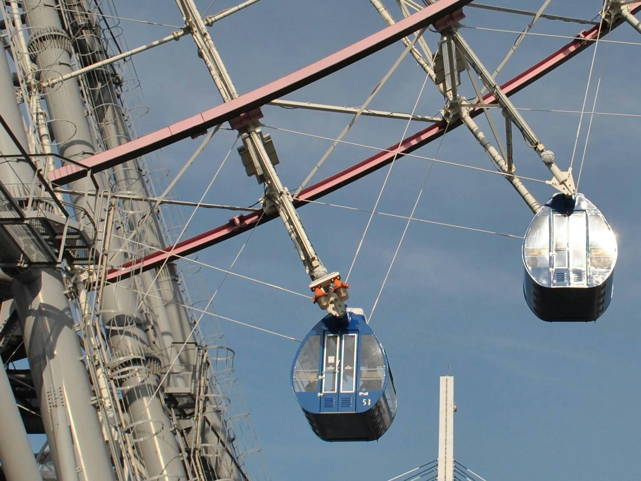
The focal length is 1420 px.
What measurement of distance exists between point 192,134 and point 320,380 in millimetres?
3867

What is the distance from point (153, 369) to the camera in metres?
22.3

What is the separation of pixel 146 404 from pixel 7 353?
2.51m

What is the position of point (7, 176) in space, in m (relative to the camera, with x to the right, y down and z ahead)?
(-3.70, -0.77, 17.28)

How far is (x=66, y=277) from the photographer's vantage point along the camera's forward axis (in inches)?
757

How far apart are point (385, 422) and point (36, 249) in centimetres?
481

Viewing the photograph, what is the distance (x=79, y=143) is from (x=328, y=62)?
6580mm

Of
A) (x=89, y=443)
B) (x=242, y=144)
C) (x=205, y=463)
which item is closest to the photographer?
(x=89, y=443)

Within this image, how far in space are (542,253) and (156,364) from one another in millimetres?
7007

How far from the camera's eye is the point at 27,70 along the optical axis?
22788 millimetres

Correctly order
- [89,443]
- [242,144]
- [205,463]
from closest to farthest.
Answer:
1. [89,443]
2. [242,144]
3. [205,463]

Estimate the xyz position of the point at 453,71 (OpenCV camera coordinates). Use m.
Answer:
(1.87, -2.37, 19.79)

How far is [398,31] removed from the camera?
1864cm

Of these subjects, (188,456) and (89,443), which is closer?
(89,443)

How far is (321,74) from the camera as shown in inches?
745

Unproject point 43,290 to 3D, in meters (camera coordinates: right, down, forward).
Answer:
(-3.30, 0.60, 17.39)

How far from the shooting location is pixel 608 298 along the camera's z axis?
18.7 m

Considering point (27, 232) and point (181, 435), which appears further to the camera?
point (181, 435)

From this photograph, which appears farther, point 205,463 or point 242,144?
point 205,463

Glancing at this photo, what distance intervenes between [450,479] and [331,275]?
17.8 metres

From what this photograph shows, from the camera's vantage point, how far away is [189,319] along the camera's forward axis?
85.3 ft

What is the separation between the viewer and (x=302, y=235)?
1967 centimetres

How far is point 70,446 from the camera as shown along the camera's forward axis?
647 inches
